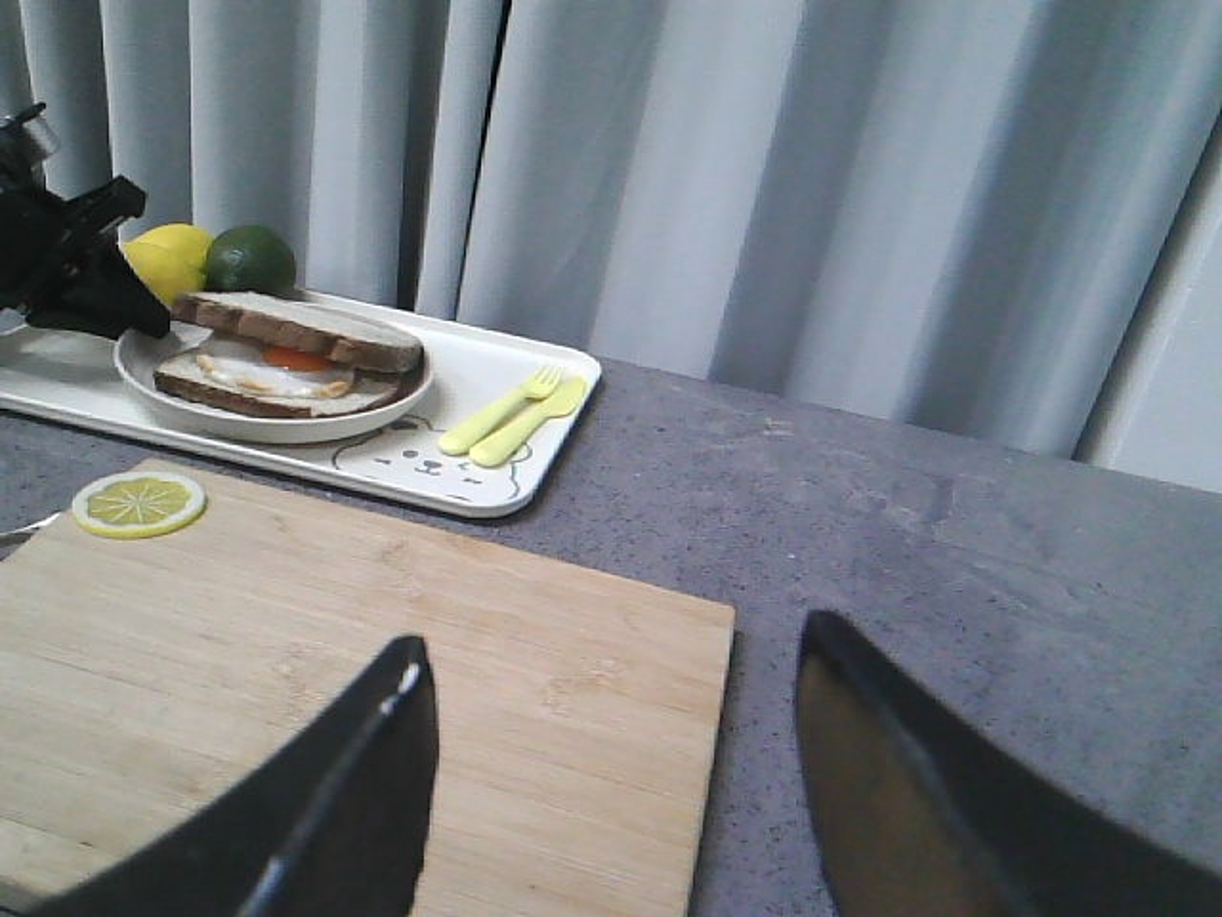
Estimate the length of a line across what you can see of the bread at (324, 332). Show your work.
True size: about 16.1 cm
Edges: (179, 295), (421, 358)
Apparent size = sqrt((421 - 179)^2 + (358 - 295)^2) = 250 px
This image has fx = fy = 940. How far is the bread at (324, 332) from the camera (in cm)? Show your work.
Depth = focal length * true size / apparent size = 940 * 16.1 / 250 = 60.5 cm
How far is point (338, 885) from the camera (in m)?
0.075
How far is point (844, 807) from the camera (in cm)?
9.5
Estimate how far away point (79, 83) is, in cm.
82.9
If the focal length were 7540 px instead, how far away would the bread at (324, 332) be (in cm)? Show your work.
Depth = focal length * true size / apparent size = 7540 * 16.1 / 250 = 485.6 cm
